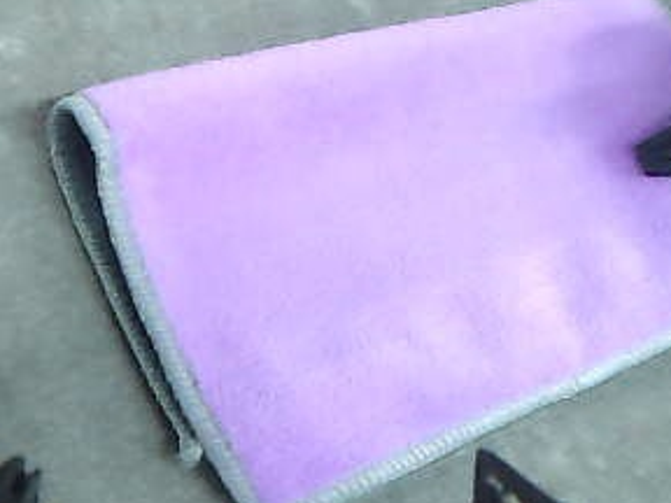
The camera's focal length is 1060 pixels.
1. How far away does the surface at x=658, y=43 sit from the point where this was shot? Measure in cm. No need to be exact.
41
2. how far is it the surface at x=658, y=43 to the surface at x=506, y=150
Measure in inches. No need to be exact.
4
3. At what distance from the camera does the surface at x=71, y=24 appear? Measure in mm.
317
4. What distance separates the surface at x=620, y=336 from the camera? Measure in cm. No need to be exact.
36
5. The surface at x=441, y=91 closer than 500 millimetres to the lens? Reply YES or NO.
YES.
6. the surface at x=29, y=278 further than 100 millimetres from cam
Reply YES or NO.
YES.
